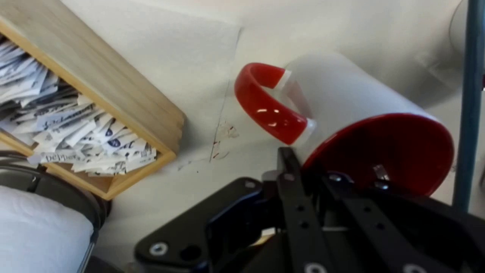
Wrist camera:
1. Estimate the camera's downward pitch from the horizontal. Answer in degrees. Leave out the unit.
51
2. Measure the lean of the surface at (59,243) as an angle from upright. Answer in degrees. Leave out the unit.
7
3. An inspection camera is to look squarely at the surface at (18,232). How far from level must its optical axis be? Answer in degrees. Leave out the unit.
3
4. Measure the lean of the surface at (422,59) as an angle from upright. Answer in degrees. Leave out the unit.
90
